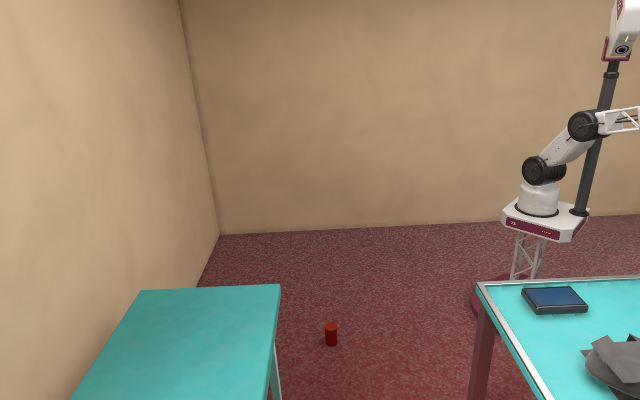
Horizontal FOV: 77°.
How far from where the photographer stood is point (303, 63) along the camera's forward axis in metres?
2.96

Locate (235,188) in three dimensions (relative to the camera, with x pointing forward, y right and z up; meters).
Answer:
(3.364, -0.708, 0.096)

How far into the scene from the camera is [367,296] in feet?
8.71

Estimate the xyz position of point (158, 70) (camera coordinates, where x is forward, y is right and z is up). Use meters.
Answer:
(2.395, -0.963, 0.772)

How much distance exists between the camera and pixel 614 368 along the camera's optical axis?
3.585 ft

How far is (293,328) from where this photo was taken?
241.8 centimetres

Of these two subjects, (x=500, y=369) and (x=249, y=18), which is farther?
(x=249, y=18)

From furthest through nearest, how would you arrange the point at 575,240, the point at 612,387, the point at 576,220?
the point at 575,240 → the point at 576,220 → the point at 612,387

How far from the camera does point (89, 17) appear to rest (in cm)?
170.2

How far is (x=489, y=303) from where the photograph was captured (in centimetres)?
143.3

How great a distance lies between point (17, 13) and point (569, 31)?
3.24 metres

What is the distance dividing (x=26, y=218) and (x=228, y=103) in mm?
1970

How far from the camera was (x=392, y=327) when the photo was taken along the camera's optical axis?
2.38 m

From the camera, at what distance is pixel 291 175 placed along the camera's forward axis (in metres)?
3.32

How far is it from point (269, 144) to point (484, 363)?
2.21 meters

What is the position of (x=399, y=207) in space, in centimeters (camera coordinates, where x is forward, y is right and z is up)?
(344.2, 68.1, -6.4)

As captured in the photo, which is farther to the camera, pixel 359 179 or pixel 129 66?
pixel 359 179

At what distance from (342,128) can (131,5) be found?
1.64 meters

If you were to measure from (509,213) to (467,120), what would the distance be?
48.44 inches

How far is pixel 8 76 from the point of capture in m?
1.25

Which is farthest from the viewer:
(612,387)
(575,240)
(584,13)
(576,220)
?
(575,240)

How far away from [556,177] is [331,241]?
5.814 feet

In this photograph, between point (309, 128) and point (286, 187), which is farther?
point (286, 187)
